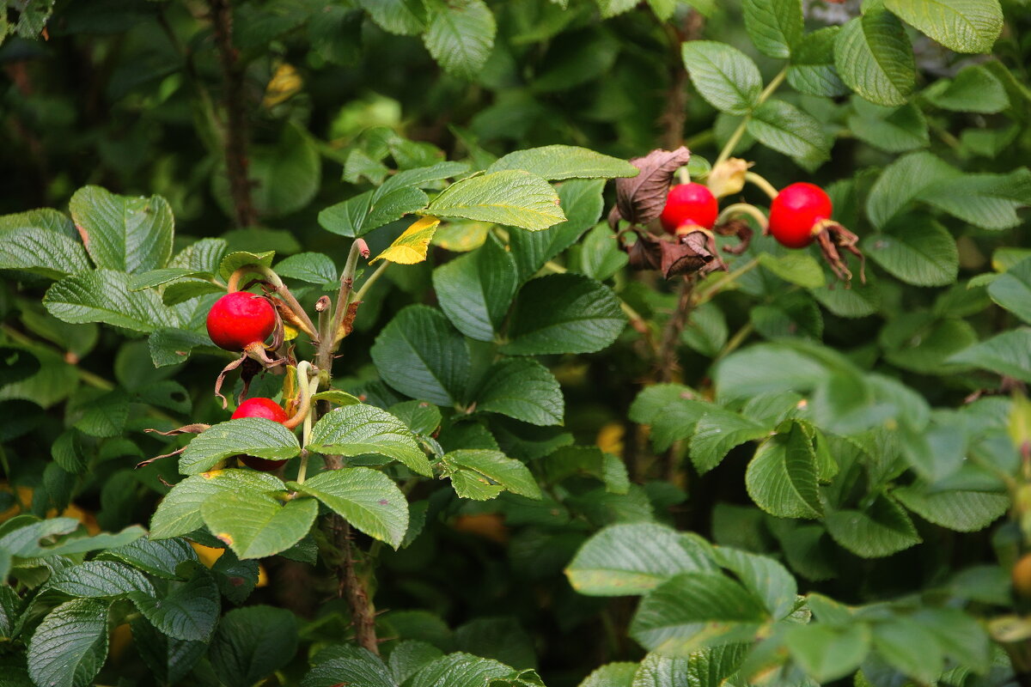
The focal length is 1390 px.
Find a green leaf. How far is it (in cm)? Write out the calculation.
Pixel: (634, 559)
Opposite edges: (565, 571), (704, 548)
Apparent size = √((704 − 565)² + (571 − 548)²) = 141 px
Physical size ≈ 4.2 cm
Depth = focal length × physical size / apparent size = 1390 × 4.2 / 141 = 41.4 cm
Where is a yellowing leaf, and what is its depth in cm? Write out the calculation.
Pixel: (411, 243)
Opposite edges: (369, 262), (439, 220)
Apparent size = √((439 − 369)² + (262 − 220)²) = 82 px
Physical size ≈ 2.8 cm
Depth = focal length × physical size / apparent size = 1390 × 2.8 / 82 = 47.5 cm
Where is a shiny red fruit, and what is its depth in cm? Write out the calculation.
Pixel: (267, 414)
Opposite edges: (259, 398), (262, 471)
Apparent size = √((262 − 259)² + (471 − 398)²) = 73 px
Physical size ≈ 2.4 cm
Depth = focal length × physical size / apparent size = 1390 × 2.4 / 73 = 45.7 cm
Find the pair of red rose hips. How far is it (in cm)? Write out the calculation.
Pixel: (784, 212)
Opposite edges: (663, 208), (830, 215)
Apparent size = √((830 − 663)² + (215 − 208)²) = 167 px
Physical size ≈ 6.6 cm
Depth = focal length × physical size / apparent size = 1390 × 6.6 / 167 = 54.9 cm
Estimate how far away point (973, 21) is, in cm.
52.5
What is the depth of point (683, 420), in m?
0.556
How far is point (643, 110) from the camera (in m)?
0.732
